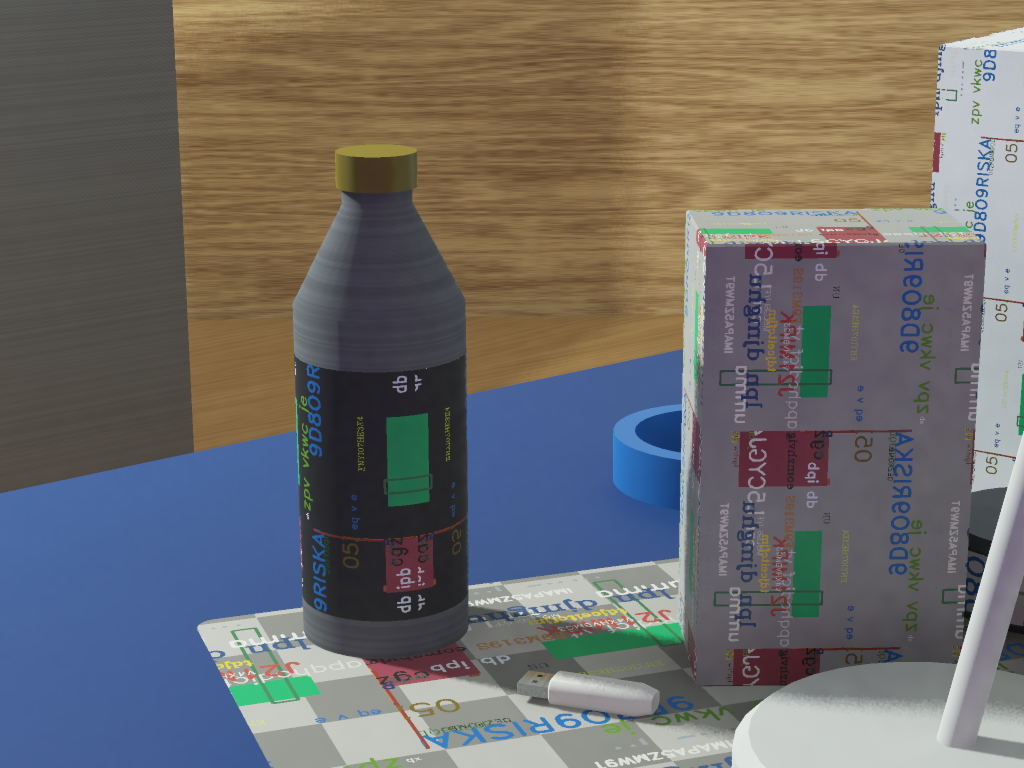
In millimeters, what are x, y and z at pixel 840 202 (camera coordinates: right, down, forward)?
(681, -376, 4192)

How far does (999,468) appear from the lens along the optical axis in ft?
2.859

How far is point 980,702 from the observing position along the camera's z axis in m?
0.639

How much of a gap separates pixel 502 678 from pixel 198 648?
11.9cm

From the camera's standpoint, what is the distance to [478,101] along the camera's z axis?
4111mm

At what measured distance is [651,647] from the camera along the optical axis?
2.514ft

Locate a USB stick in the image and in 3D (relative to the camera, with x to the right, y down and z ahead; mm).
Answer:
[591, 692], at (28, 108, 708)

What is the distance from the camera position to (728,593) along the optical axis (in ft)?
2.367

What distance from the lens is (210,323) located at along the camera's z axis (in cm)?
418.1

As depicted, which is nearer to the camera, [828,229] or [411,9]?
[828,229]

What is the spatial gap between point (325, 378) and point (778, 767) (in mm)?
219

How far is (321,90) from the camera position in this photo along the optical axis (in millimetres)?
4094

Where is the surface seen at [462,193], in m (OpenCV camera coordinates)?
(-0.102, -0.392, 4.161)

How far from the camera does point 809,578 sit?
2.365 feet

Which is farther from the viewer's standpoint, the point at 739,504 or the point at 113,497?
the point at 113,497

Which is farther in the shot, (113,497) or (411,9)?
(411,9)

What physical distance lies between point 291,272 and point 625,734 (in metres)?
3.552

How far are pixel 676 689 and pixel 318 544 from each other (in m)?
0.143
